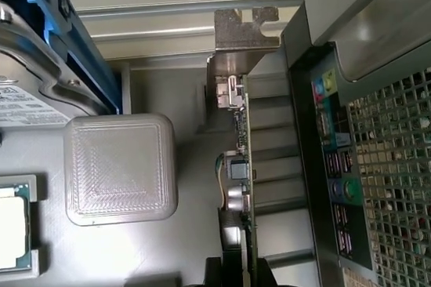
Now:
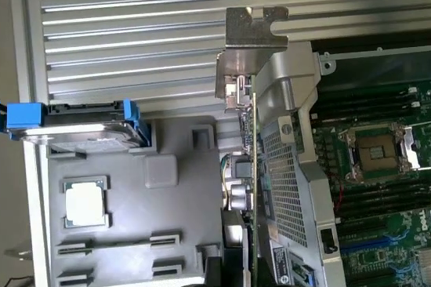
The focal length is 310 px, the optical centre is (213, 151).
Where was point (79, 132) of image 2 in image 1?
out of view
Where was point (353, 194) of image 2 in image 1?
out of view
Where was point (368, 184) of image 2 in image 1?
out of view
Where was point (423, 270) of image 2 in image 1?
out of view
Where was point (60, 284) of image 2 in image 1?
out of view
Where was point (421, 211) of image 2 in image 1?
out of view
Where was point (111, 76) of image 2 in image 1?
out of view
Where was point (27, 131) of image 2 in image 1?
out of view
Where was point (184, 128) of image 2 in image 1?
[186, 88]
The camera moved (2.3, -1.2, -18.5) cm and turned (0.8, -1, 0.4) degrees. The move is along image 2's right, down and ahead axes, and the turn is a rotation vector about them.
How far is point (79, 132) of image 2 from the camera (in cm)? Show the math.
In image 1: out of view, so can't triangulate
Depth by eye: about 25.7 cm
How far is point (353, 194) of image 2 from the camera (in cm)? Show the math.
In image 1: out of view, so can't triangulate
Depth by eye: about 40.7 cm
